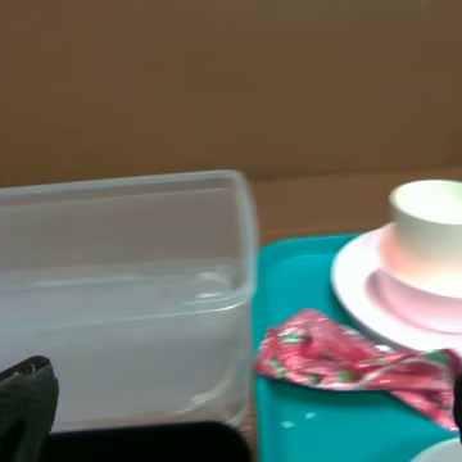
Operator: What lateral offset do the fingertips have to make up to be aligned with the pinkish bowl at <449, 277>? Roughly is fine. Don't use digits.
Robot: Right by fifteen centimetres
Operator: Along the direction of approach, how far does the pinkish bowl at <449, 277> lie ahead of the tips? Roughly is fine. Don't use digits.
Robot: Twenty centimetres
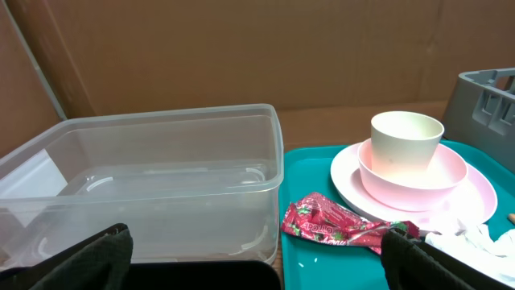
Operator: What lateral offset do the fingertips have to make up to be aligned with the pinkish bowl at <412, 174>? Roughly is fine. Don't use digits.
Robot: Right by eighteen centimetres
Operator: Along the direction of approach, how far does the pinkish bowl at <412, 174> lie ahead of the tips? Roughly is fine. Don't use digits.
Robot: Nineteen centimetres
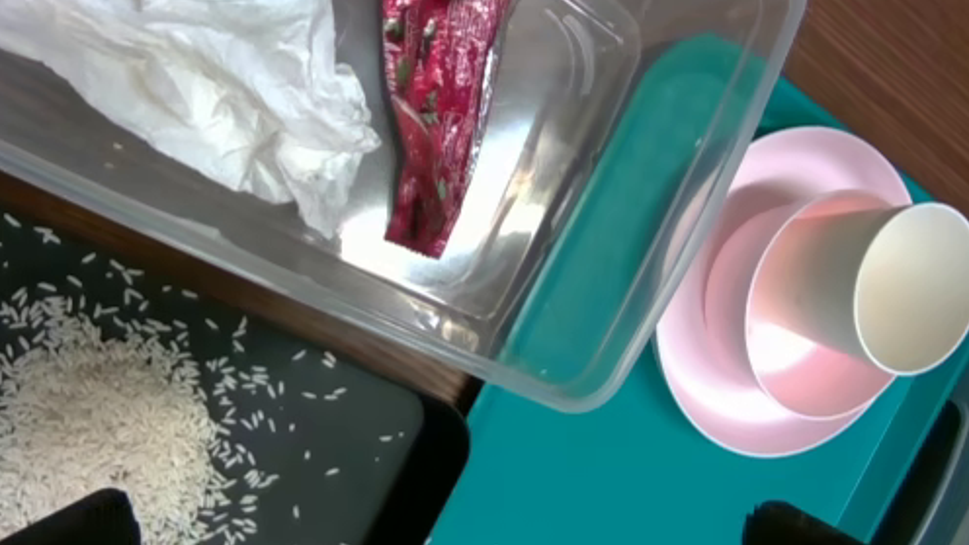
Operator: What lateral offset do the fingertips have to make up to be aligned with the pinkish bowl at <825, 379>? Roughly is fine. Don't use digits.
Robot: Right by twenty-three centimetres
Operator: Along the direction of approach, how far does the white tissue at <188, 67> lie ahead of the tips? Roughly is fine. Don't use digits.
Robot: Eighteen centimetres
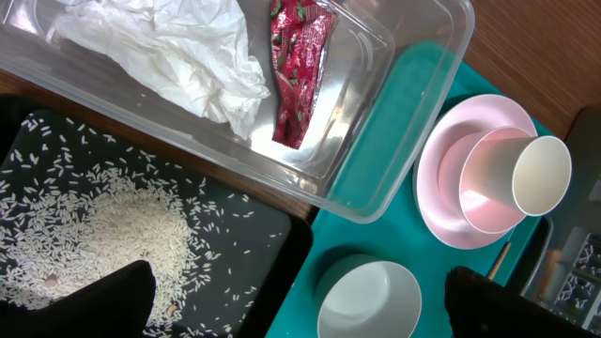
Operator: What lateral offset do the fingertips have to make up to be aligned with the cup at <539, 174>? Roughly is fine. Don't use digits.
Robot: Right by twenty-three centimetres
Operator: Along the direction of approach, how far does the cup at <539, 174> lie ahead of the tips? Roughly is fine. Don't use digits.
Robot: Nineteen centimetres
